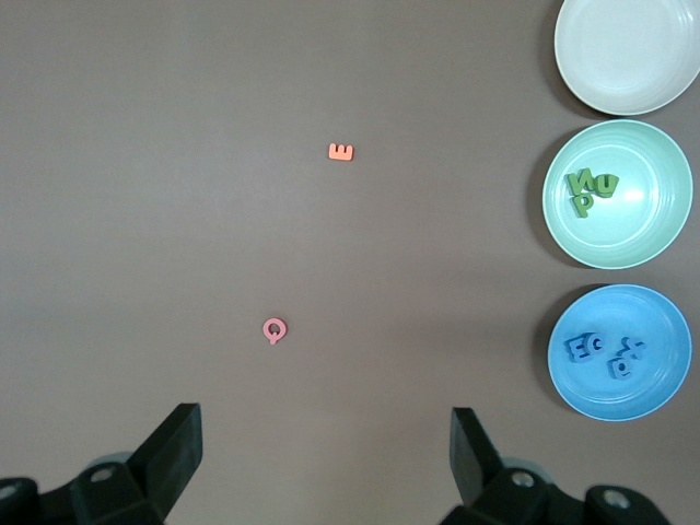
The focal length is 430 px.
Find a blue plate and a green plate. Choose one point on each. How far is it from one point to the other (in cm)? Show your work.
Blue plate: pixel (614, 399), depth ≈ 61.2 cm
Green plate: pixel (650, 231), depth ≈ 58.1 cm
Difference across the image ≈ 24.5 cm
Depth difference = 61.2 − 58.1 = 3.1 cm
Total distance = √(difference across the image² + depth difference²) = √(24.5² + 3.1²) = 24.7 cm
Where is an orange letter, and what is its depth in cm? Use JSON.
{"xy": [341, 152], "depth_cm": 58.8}
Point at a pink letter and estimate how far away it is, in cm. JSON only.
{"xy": [275, 330], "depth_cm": 62.2}
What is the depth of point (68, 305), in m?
0.629
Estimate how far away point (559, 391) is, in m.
0.595
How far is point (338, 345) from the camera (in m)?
0.624
